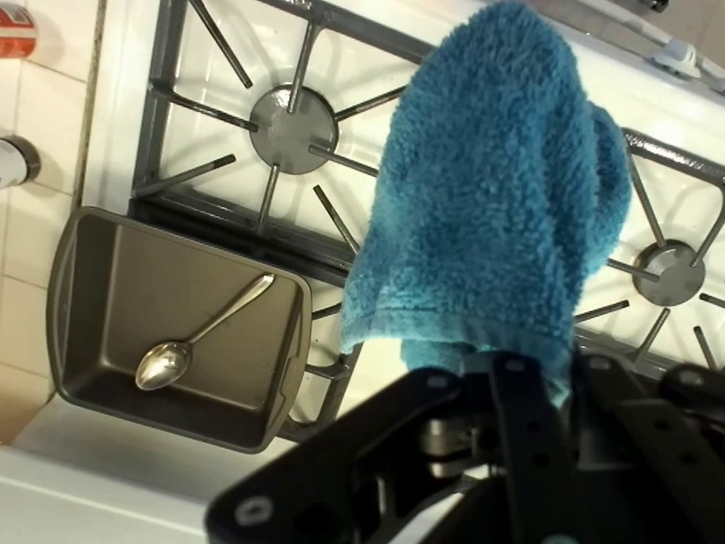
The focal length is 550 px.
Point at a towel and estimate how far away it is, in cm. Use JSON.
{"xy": [501, 206], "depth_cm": 13.6}
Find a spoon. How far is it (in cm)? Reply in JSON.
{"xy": [165, 363], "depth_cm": 57.5}
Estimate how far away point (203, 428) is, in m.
0.58
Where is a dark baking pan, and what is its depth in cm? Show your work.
Location: (141, 282)
Edge pixels: (48, 295), (304, 369)
Size in pixels = √((304 - 48)² + (369 - 295)²) = 266 px
Actual size ≈ 24.3 cm
Distance = focal length × actual size / size in pixels = 550 × 24.3 / 266 = 50.2 cm
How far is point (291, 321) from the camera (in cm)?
55.7
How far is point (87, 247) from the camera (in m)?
0.50
